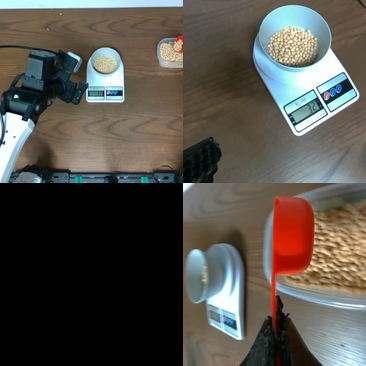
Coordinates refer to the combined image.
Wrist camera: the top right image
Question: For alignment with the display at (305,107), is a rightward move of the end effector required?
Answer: yes

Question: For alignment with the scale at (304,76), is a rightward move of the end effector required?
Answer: yes

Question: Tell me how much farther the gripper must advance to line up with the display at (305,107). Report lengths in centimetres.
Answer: 19.2

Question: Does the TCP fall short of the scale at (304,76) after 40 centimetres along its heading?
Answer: no

